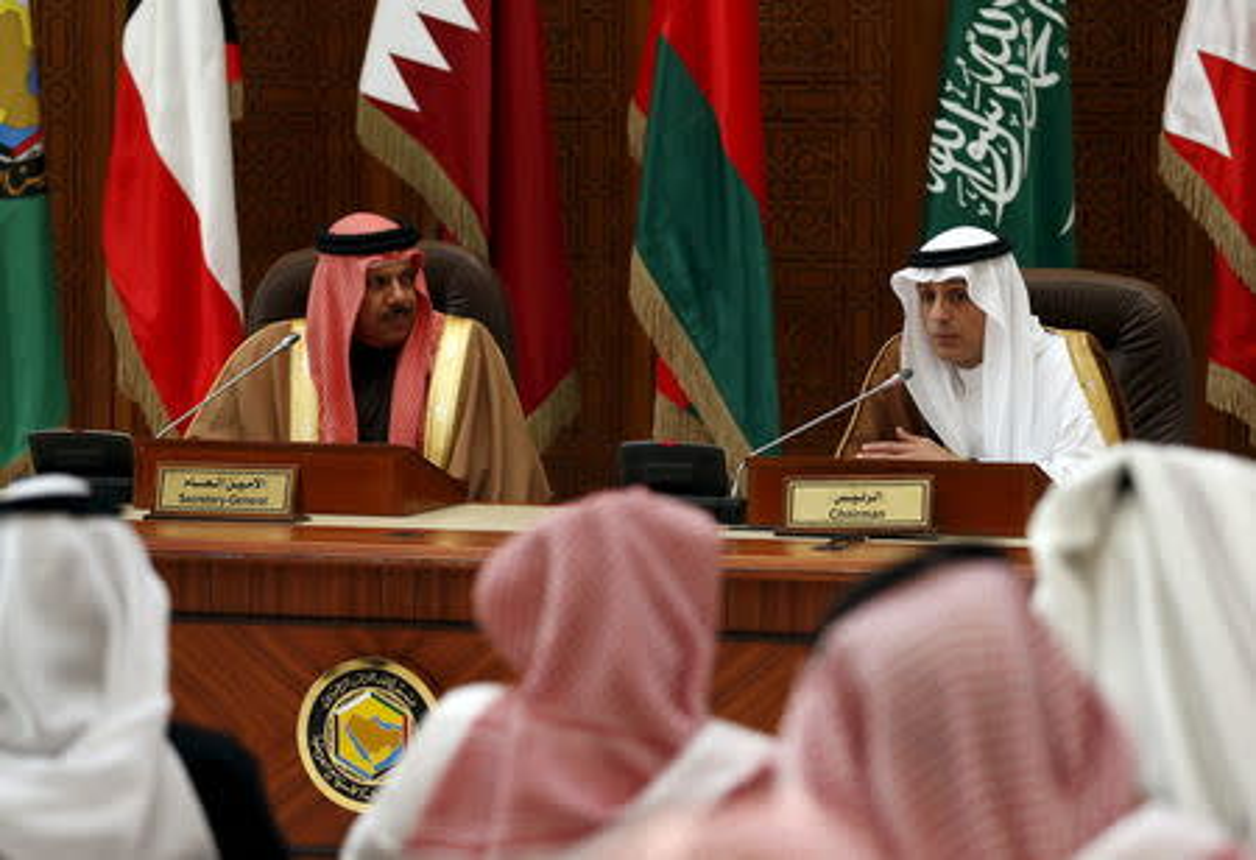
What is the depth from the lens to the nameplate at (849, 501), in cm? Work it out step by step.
Opposite edges: (785, 504), (931, 504)
Actual size across the line of sight ~ 26.2 cm
Apparent size = 931 - 785 = 146 px
Focal length ~ 4040 px
Depth = focal length * actual size / apparent size = 4040 * 26.2 / 146 = 725.0 cm
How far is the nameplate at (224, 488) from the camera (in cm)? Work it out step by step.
Opposite edges: (154, 492), (296, 493)
Actual size across the line of sight ~ 27.1 cm
Apparent size = sqrt((296 - 154)**2 + (493 - 492)**2) = 142 px
Depth = focal length * actual size / apparent size = 4040 * 27.1 / 142 = 771.0 cm
